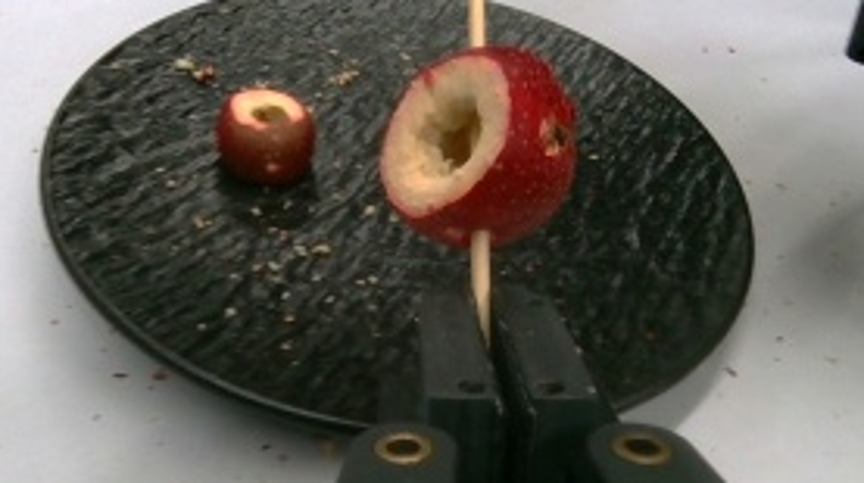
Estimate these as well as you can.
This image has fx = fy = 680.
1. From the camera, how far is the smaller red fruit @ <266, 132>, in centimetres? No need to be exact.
19 cm
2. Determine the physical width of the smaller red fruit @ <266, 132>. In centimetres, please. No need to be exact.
3 cm
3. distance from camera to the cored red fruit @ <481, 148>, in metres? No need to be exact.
0.09 m
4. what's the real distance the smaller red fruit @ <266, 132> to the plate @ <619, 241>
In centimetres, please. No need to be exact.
11 cm
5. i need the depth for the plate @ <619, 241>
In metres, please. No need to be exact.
0.20 m
